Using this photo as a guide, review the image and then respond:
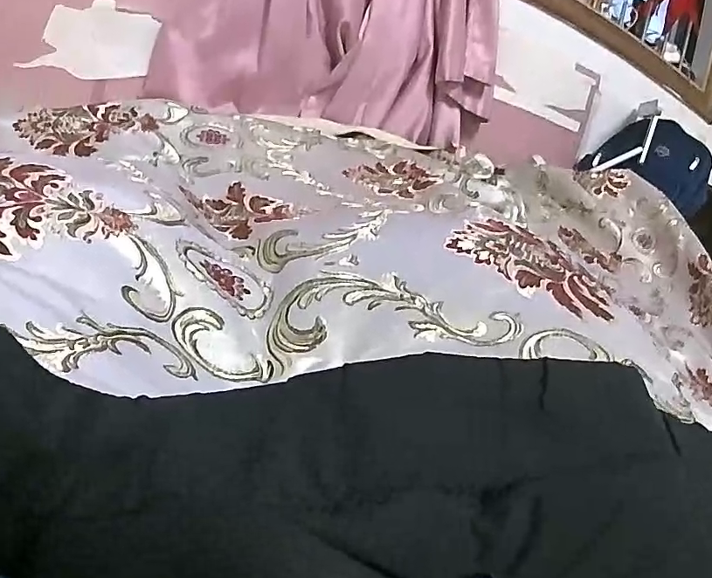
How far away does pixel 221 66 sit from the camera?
0.938 meters

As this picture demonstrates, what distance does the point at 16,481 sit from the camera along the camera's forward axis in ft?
0.357

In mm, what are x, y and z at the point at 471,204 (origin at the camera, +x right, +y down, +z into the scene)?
(147, -110, 674)

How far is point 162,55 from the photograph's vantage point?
2.980 ft

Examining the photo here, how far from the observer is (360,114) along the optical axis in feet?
3.414

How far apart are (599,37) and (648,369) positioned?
1.166 meters

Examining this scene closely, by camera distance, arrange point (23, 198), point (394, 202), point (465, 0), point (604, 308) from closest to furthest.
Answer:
1. point (23, 198)
2. point (604, 308)
3. point (394, 202)
4. point (465, 0)

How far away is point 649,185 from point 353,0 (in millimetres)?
698

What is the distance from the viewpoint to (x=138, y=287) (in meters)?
0.316

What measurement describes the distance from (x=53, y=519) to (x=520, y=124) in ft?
4.265

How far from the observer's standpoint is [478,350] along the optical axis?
33.9 cm

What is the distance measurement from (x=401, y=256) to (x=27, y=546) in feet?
1.114

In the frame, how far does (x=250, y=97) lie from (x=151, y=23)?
240mm

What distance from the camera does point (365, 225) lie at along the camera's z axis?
452mm

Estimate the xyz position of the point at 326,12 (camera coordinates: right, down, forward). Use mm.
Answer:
(-27, -530, 935)

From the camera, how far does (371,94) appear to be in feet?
3.371

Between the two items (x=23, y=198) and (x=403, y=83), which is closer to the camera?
(x=23, y=198)

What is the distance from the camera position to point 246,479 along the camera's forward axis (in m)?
0.128

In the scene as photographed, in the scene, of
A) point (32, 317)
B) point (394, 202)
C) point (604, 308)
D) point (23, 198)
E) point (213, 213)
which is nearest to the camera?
point (32, 317)

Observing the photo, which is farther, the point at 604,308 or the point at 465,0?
the point at 465,0

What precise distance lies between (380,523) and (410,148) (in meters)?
0.955

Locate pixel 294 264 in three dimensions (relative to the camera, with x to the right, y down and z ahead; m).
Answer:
(-0.046, -0.019, 0.411)
